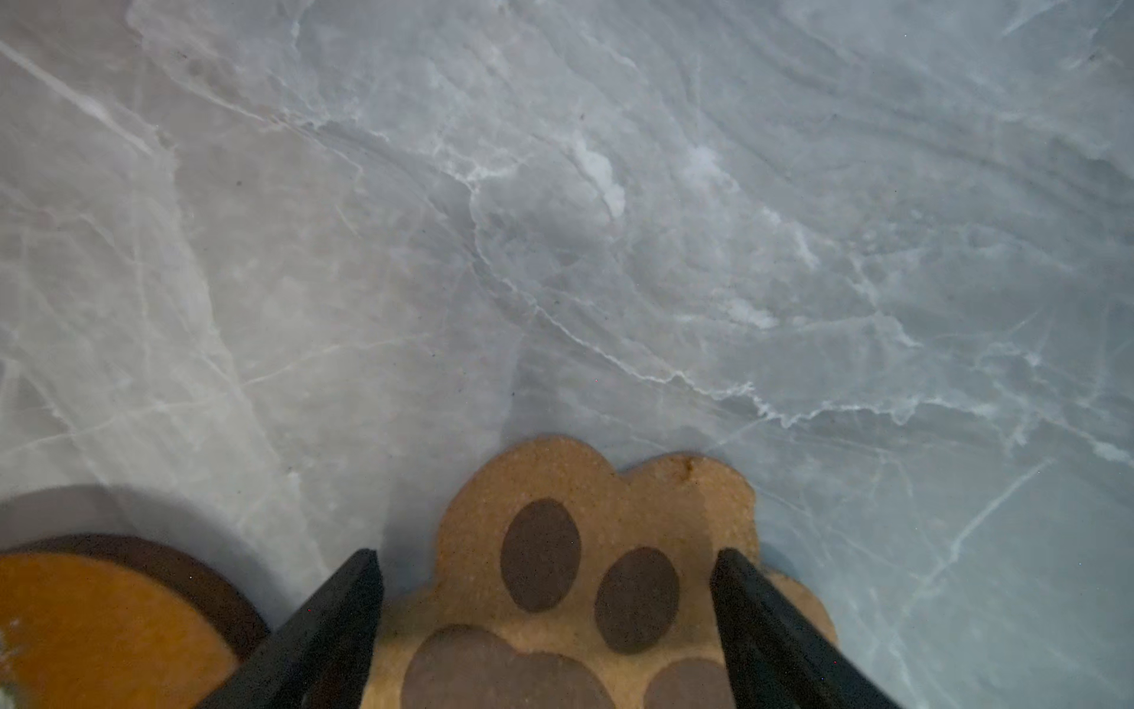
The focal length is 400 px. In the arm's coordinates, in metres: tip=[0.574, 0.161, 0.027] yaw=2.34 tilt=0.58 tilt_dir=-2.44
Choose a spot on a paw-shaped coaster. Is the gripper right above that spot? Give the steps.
Paw-shaped coaster: pixel (570, 589)
Spot straight below the gripper: (547, 561)
Gap right in the picture ≈ 0.006 m
Gap up in the picture ≈ -0.007 m
Picture right, in the arm's axes = (cos(yaw), sin(yaw)) = (cos(2.34), sin(2.34)) = (-0.696, 0.718)
Picture up, in the arm's axes = (-sin(yaw), cos(yaw)) = (-0.718, -0.696)
Move = gap right · picture right + gap up · picture up = 0.006 · (-0.696, 0.718) + (-0.007) · (-0.718, -0.696) = (0.001, 0.009) m
New position = tip + move = (0.574, 0.161) + (0.001, 0.009) = (0.575, 0.170) m
Length of the move = √(0.001² + 0.009²) = 0.009 m
Lined up (within 0.02 m)? 0.009 < 0.02, so yes
